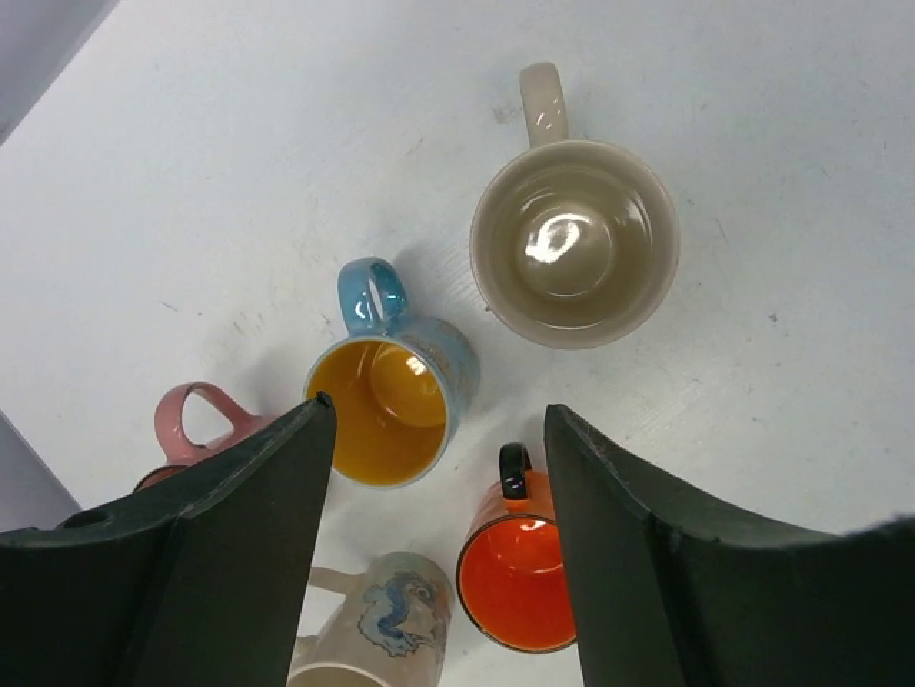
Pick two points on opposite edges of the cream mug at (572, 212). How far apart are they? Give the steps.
Real size ≈ 8.6 cm
Opposite edges: (489, 185), (678, 247)
Apparent size = √((678 − 489)² + (247 − 185)²) = 199 px
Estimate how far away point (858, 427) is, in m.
0.365
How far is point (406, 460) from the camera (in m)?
0.324
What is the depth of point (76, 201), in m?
0.443
